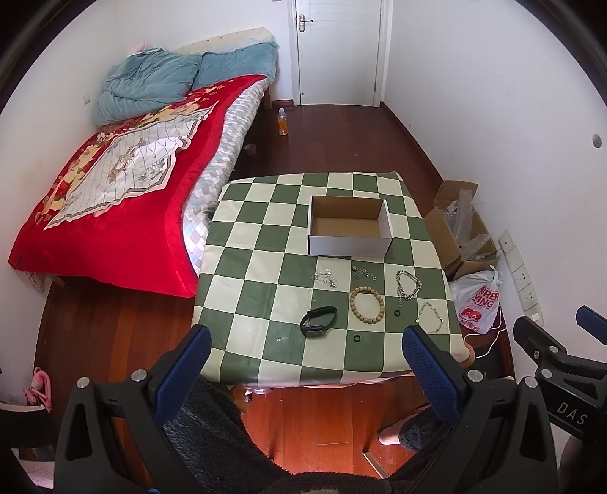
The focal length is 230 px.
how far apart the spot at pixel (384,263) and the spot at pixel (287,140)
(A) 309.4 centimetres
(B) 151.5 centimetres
(B) 151.5 centimetres
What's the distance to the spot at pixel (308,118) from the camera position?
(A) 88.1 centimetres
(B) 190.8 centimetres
(B) 190.8 centimetres
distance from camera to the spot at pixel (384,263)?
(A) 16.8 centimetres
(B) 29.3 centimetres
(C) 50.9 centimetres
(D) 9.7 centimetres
(C) 50.9 centimetres
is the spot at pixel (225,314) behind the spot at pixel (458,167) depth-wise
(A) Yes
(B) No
(B) No
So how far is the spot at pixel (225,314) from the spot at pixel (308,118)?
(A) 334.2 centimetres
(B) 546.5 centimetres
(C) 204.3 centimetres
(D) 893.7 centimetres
(C) 204.3 centimetres
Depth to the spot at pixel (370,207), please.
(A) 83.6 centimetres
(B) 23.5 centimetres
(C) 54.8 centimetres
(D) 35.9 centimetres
(C) 54.8 centimetres
